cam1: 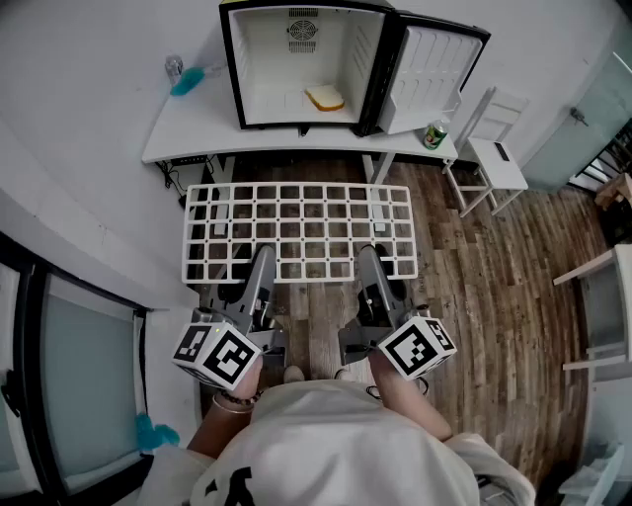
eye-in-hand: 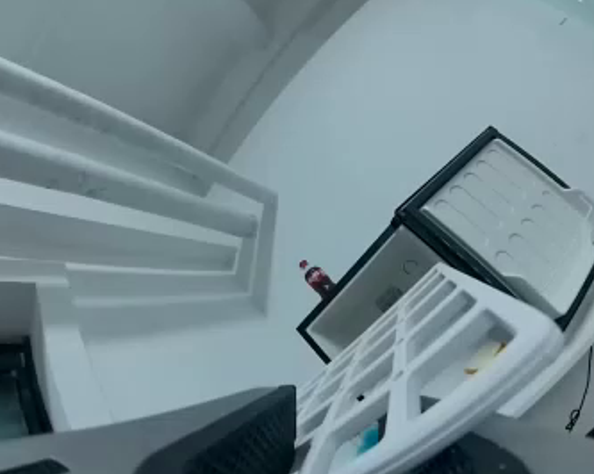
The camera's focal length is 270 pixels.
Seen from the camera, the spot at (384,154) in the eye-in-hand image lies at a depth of 119.5 centimeters.
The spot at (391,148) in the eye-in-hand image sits 118.0 centimeters from the camera.
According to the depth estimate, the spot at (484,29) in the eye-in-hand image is 100.3 centimeters from the camera.
